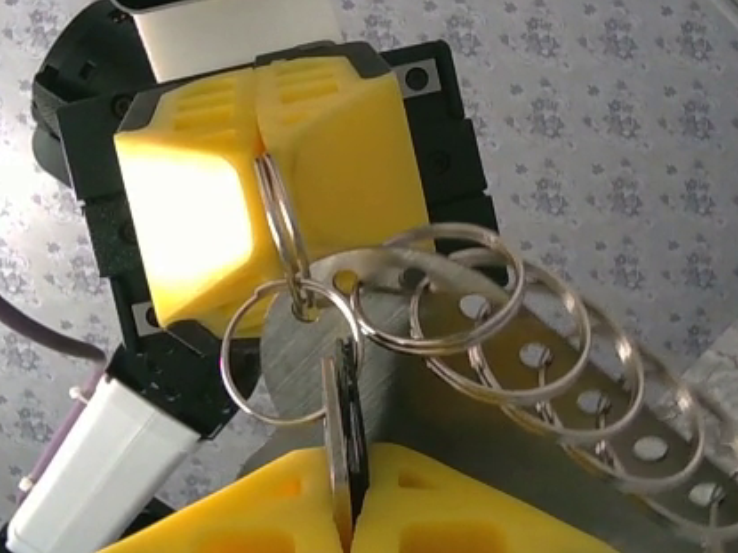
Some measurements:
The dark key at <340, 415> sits 0.6 in from the gripper's fingertips.
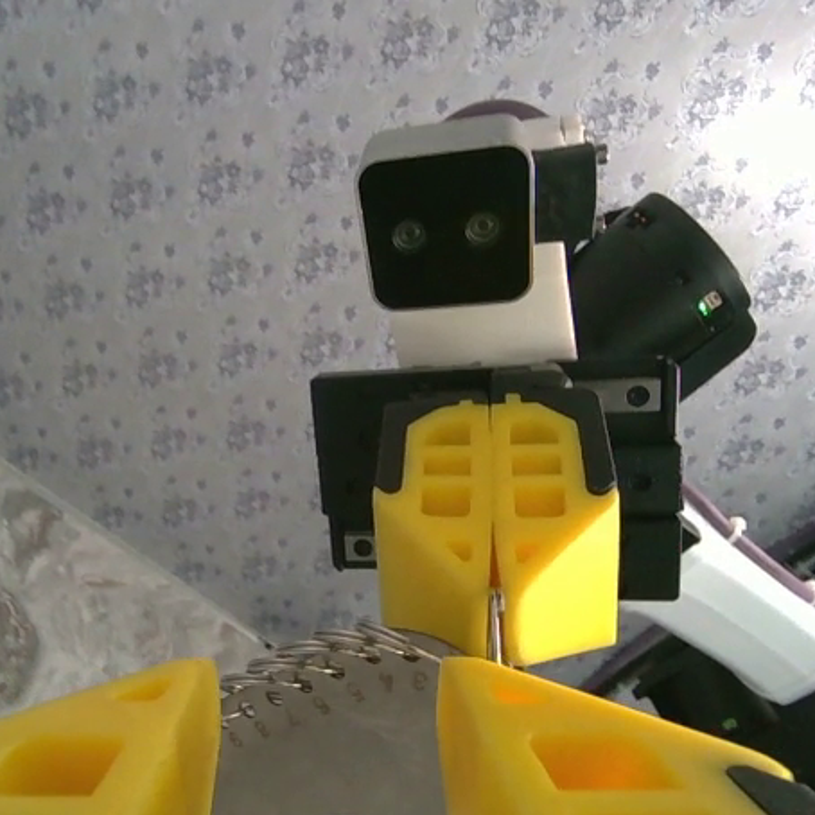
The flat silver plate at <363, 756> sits 1.3 in from the gripper's fingertips.
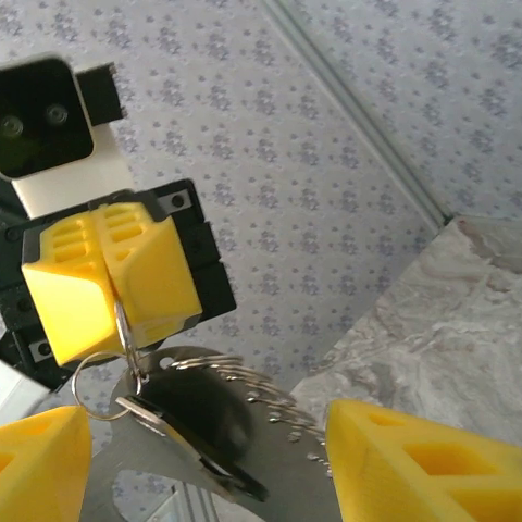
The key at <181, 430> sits 1.0 in from the gripper's fingertips.
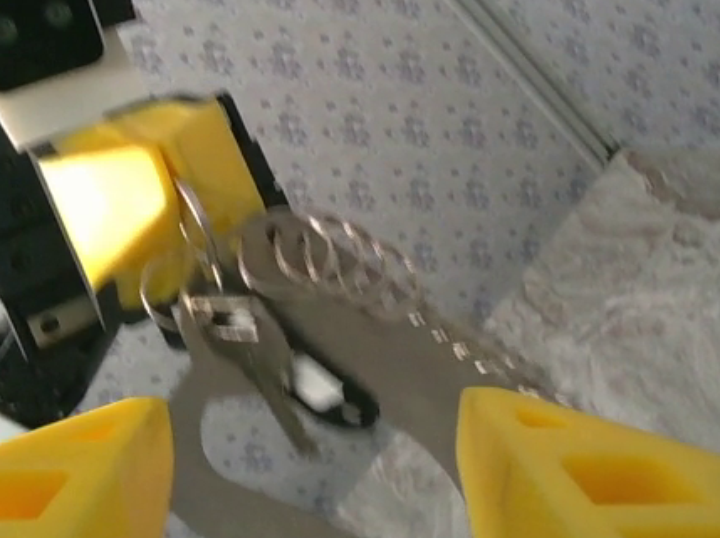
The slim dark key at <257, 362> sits 2.4 in from the gripper's fingertips.
